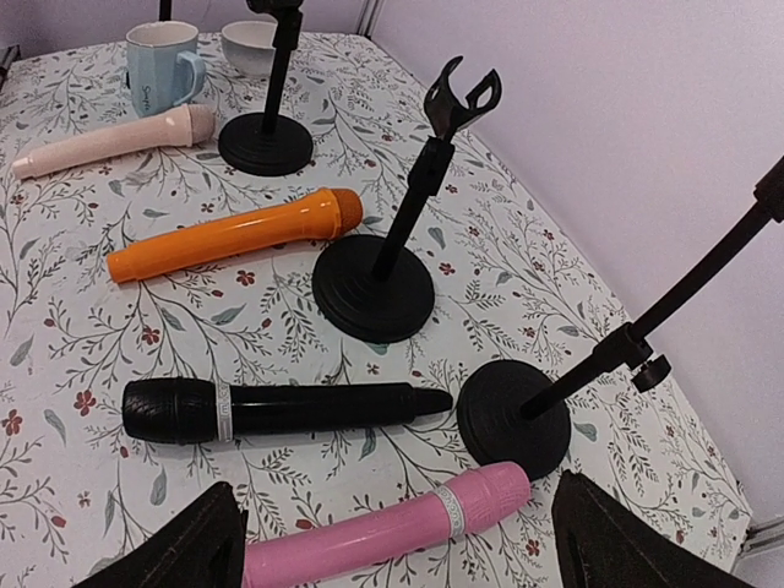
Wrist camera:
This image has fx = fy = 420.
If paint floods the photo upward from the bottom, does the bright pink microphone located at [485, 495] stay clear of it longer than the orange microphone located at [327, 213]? no
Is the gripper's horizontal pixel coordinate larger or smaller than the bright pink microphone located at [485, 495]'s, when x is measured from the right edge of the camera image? larger
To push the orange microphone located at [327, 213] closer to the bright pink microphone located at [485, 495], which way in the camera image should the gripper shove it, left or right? right
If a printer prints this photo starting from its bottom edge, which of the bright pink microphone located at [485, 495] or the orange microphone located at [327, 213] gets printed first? the bright pink microphone
